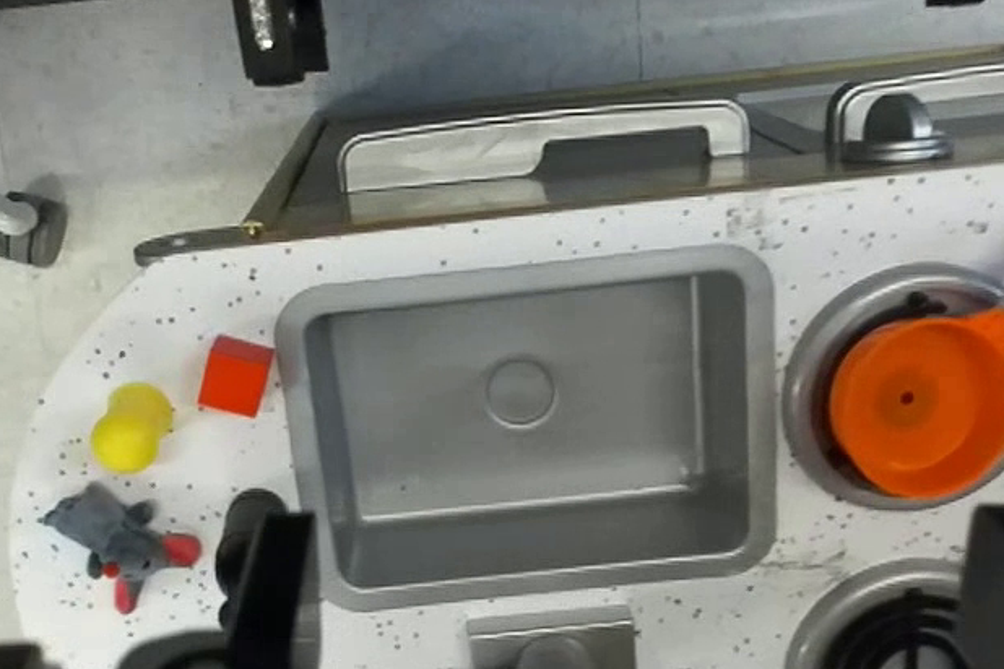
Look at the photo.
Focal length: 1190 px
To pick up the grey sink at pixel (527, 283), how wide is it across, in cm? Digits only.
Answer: 17.8
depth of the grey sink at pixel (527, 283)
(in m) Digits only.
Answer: 0.605
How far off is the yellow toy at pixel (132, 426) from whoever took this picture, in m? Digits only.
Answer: 0.610
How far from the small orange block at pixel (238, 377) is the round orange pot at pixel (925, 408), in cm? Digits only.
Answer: 34.0
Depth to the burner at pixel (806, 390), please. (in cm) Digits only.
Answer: 61.6
